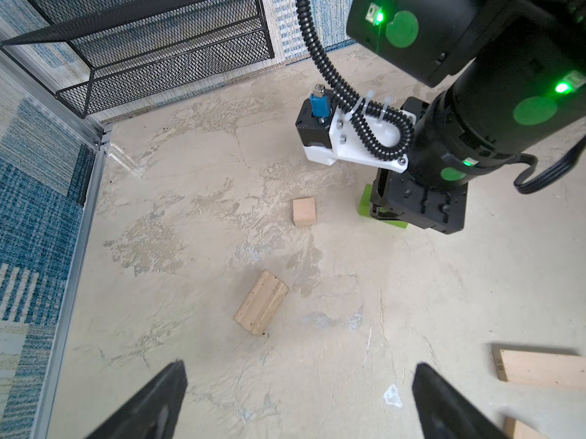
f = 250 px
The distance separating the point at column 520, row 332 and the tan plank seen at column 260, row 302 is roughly 262 mm.
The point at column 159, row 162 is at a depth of 439 mm.
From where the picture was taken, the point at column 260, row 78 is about 491 mm away.
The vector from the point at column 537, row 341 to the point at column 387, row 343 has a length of 139 mm.
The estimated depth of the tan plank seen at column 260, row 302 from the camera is 272 mm.
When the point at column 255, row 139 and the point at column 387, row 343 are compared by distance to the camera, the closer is the point at column 387, row 343.
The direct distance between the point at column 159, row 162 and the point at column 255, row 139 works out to 175 mm.
